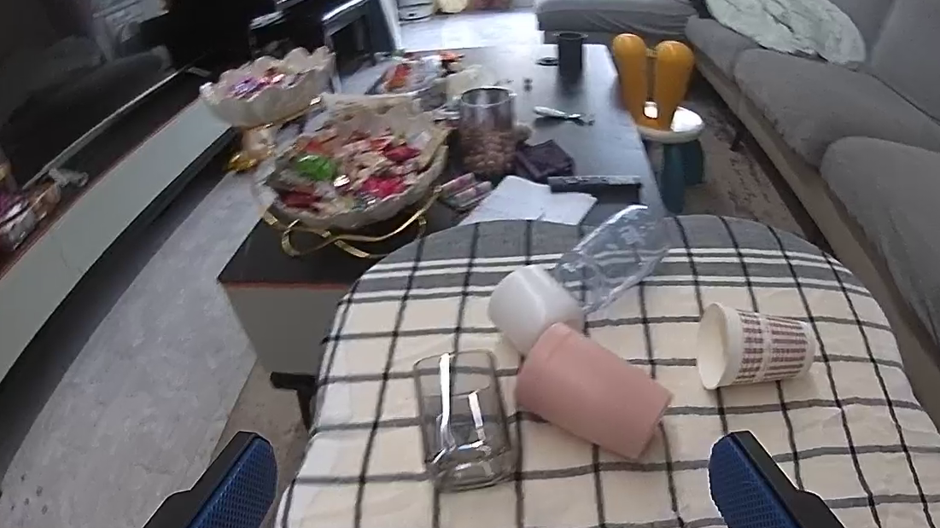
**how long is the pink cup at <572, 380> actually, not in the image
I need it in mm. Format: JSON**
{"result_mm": 107}

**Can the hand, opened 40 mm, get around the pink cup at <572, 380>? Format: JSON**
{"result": false}

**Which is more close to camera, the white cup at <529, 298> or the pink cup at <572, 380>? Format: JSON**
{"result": "pink cup"}

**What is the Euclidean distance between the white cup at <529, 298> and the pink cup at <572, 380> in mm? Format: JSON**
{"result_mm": 97}

